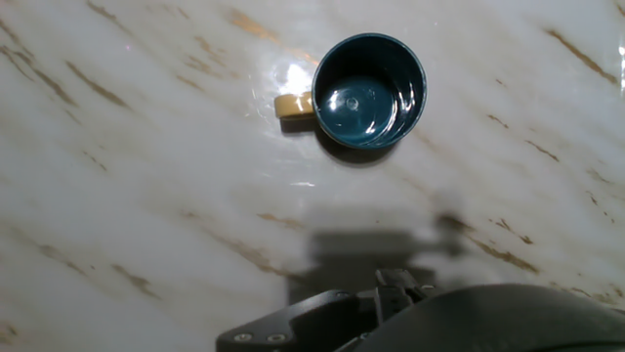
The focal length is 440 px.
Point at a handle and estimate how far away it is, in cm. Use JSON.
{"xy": [294, 104], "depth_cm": 33.9}
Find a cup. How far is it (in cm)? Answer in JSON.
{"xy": [365, 98], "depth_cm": 41.9}
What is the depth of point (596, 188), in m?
0.431
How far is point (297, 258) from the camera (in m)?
0.430
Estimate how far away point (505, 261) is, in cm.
43.4
